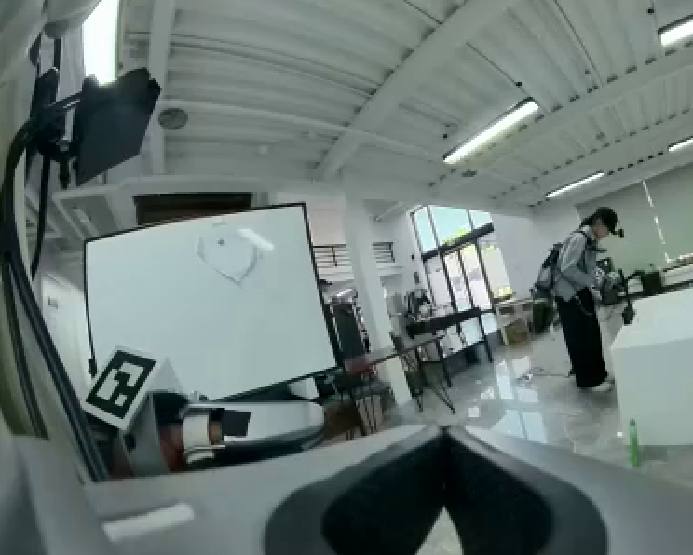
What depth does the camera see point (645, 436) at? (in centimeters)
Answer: About 67.5 cm from the camera.
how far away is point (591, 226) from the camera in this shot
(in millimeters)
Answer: That's 1408 mm.
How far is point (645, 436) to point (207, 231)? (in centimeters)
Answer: Roughly 226.4 cm in a straight line.
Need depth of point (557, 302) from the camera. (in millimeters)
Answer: About 1611 mm.
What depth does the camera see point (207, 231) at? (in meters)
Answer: I'd estimate 1.345 m.
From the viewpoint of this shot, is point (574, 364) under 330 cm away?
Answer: Yes.
